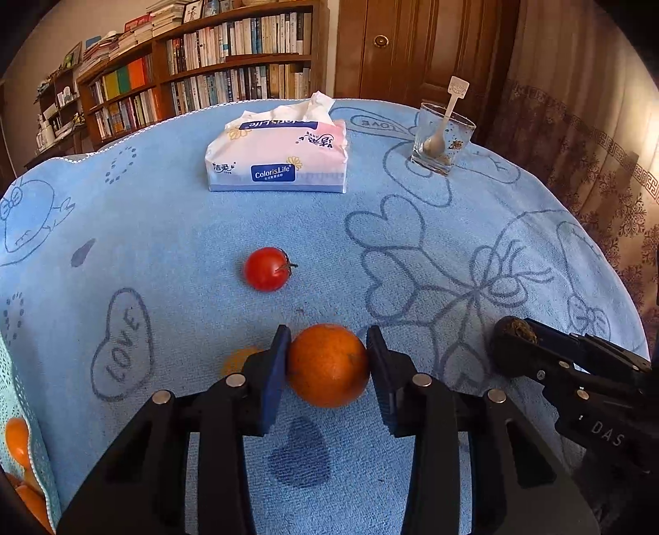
- the blue towel at (172,230) depth value: 0.180 meters
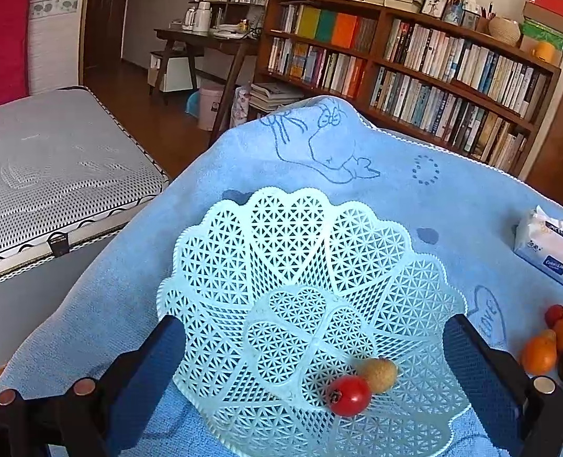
- the red tomato at (349,395) depth value: 0.177 meters
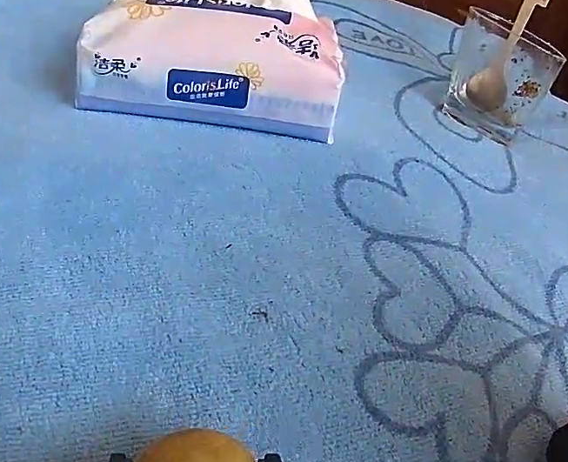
- the tissue pack at (210,58) depth value: 0.238 meters
